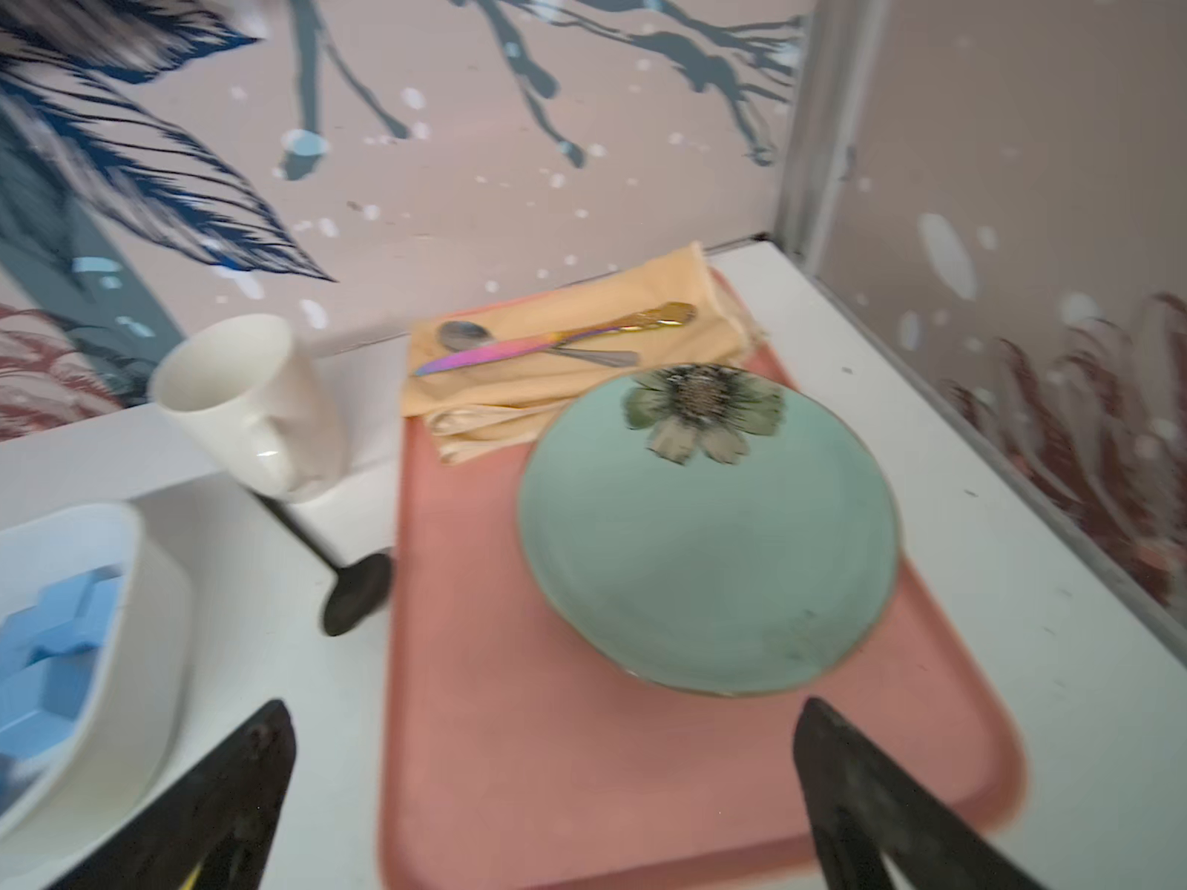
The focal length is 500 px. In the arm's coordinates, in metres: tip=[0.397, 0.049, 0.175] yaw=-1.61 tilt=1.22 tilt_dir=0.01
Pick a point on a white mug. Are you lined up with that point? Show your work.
White mug: pixel (259, 440)
Going straight down, the gripper lands at: (595, 843)
Offset right in the picture ≈ -0.162 m
Offset up in the picture ≈ 0.149 m
Picture right, in the arm's axes = (cos(yaw), sin(yaw)) = (cos(-1.61), sin(-1.61)) = (-0.039, -0.999)
Picture up, in the arm's axes = (-sin(yaw), cos(yaw)) = (0.999, -0.039)
Move = offset right · picture right + offset up · picture up = -0.162 · (-0.039, -0.999) + 0.149 · (0.999, -0.039) = (0.155, 0.156) m
Target = tip + move = (0.397, 0.049) + (0.155, 0.156) = (0.552, 0.205) m
Distance to move = √(0.155² + 0.156²) = 0.220 m
Lined up (within 0.02 m)? 0.220 ≥ 0.02, so no
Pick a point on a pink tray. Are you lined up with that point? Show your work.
Pink tray: pixel (565, 776)
Going straight down, the gripper lands at: (595, 843)
Offset right in the picture ≈ -0.012 m
Offset up in the picture ≈ 0.023 m
Picture right, in the arm's axes = (cos(yaw), sin(yaw)) = (cos(-1.61), sin(-1.61)) = (-0.039, -0.999)
Picture up, in the arm's axes = (-sin(yaw), cos(yaw)) = (0.999, -0.039)
Move = offset right · picture right + offset up · picture up = -0.012 · (-0.039, -0.999) + 0.023 · (0.999, -0.039) = (0.023, 0.011) m
Target = tip + move = (0.397, 0.049) + (0.023, 0.011) = (0.420, 0.060) m
Distance to move = √(0.023² + 0.011²) = 0.025 m
Lined up (within 0.02 m)? 0.025 ≥ 0.02, so no
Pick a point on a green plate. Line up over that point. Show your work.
Green plate: pixel (719, 569)
Going straight down, the gripper lands at: (595, 843)
Offset right in the picture ≈ 0.073 m
Offset up in the picture ≈ 0.108 m
Picture right, in the arm's axes = (cos(yaw), sin(yaw)) = (cos(-1.61), sin(-1.61)) = (-0.039, -0.999)
Picture up, in the arm's axes = (-sin(yaw), cos(yaw)) = (0.999, -0.039)
Move = offset right · picture right + offset up · picture up = 0.073 · (-0.039, -0.999) + 0.108 · (0.999, -0.039) = (0.105, -0.077) m
Target = tip + move = (0.397, 0.049) + (0.105, -0.077) = (0.502, -0.028) m
Distance to move = √(0.105² + (-0.077)²) = 0.130 m
Lined up before moving (within 0.02 m)? 0.130 ≥ 0.02, so no
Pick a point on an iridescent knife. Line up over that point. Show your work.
Iridescent knife: pixel (674, 313)
Going straight down, the gripper lands at: (595, 843)
Offset right in the picture ≈ 0.084 m
Offset up in the picture ≈ 0.317 m
Picture right, in the arm's axes = (cos(yaw), sin(yaw)) = (cos(-1.61), sin(-1.61)) = (-0.039, -0.999)
Picture up, in the arm's axes = (-sin(yaw), cos(yaw)) = (0.999, -0.039)
Move = offset right · picture right + offset up · picture up = 0.084 · (-0.039, -0.999) + 0.317 · (0.999, -0.039) = (0.313, -0.096) m
Target = tip + move = (0.397, 0.049) + (0.313, -0.096) = (0.710, -0.047) m
Distance to move = √(0.313² + (-0.096)²) = 0.327 m
Lined up before moving (within 0.02 m)? 0.327 ≥ 0.02, so no
